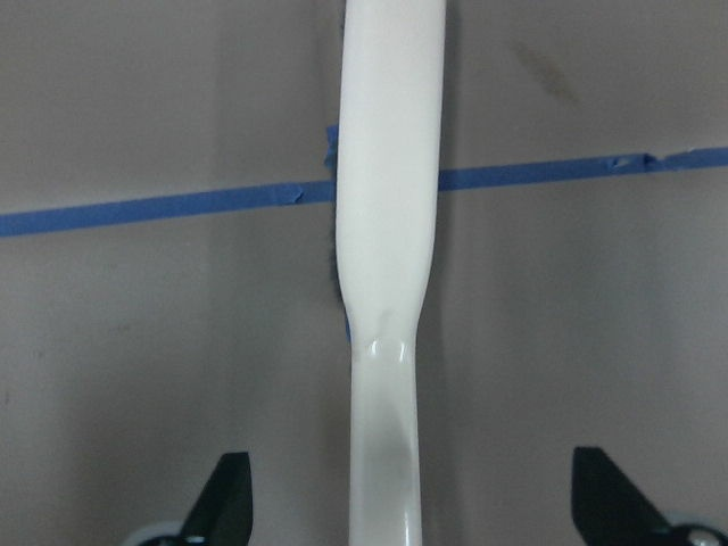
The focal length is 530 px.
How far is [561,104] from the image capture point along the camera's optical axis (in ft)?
0.857

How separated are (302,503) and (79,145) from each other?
191mm

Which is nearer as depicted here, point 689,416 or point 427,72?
point 427,72

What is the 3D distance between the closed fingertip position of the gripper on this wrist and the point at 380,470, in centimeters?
4.1

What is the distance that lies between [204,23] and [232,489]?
21.2 centimetres

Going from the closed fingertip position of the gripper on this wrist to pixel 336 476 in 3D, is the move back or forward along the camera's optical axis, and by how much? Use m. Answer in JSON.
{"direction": "forward", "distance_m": 0.080}

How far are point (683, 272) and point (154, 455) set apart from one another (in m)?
0.266

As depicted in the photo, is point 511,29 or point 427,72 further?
point 511,29

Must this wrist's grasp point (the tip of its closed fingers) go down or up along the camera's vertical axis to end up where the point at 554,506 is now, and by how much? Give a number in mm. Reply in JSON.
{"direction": "down", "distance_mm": 52}

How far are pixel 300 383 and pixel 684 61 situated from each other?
0.252 m

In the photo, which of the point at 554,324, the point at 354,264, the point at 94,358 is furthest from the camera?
the point at 554,324

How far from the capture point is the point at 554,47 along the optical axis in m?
0.263

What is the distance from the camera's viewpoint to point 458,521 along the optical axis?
0.803 ft

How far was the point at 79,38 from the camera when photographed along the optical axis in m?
0.240

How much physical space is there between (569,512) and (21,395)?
255 millimetres

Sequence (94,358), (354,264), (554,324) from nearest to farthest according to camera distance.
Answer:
(354,264)
(94,358)
(554,324)

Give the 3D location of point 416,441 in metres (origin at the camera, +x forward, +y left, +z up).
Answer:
(0.205, -0.019, -0.065)

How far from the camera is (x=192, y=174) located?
24.2 centimetres

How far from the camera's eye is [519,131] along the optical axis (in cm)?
25.8

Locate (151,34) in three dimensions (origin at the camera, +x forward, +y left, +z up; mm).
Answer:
(243, 99, 111)

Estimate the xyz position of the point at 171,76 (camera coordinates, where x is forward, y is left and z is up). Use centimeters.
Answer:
(24.3, 9.0, 9.2)

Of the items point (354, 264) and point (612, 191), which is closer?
point (354, 264)

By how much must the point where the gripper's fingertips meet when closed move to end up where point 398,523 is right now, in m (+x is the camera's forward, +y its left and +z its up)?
(0.036, 0.001, -0.035)

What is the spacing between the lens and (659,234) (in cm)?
26.2

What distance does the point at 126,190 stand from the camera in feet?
0.783

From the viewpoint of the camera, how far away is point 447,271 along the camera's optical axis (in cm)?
25.1

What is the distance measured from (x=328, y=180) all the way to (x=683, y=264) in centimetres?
18.1
